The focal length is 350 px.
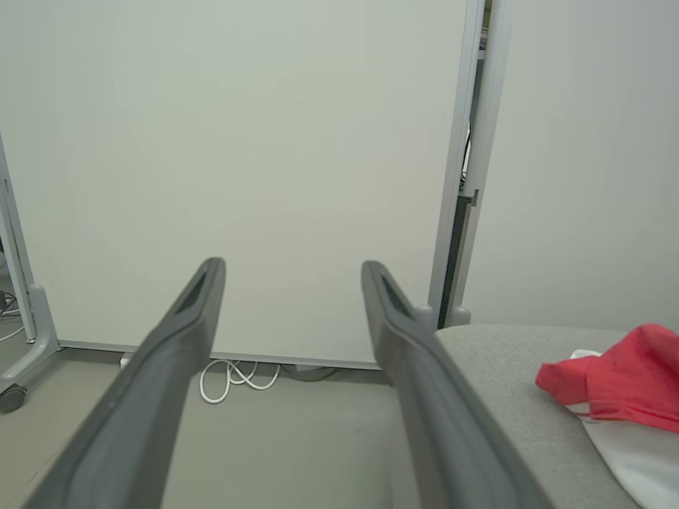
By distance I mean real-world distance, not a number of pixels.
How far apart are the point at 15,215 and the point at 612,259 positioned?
4.428 ft

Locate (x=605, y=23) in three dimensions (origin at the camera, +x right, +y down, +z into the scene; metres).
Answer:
(0.459, -0.399, 0.619)

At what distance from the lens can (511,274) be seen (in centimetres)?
78.6

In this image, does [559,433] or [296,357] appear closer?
[559,433]

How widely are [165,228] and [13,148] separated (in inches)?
15.32

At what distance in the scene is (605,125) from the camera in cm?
67.8

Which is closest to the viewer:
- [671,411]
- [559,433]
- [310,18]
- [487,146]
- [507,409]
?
[671,411]

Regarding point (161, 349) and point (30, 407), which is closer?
point (161, 349)

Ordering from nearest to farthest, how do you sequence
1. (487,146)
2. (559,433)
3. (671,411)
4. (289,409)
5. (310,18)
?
(671,411) → (559,433) → (310,18) → (487,146) → (289,409)

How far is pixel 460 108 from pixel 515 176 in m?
0.173

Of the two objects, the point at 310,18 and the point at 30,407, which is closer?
the point at 310,18

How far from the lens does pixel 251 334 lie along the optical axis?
0.836 meters

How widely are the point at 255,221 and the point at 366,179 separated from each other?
0.823 feet

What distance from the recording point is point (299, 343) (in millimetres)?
845

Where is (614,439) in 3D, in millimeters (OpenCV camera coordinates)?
(218, 147, 290)

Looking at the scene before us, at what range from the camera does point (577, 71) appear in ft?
2.119

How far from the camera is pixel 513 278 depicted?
790 millimetres

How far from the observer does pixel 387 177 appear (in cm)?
71.1

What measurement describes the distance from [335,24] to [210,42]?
0.775 feet

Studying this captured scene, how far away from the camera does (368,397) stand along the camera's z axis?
2.823ft

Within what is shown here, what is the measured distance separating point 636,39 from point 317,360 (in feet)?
2.930

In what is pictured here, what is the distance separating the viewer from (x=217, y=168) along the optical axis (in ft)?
2.286

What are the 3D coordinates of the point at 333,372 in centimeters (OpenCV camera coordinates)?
(-2.0, 31.9, 93.5)
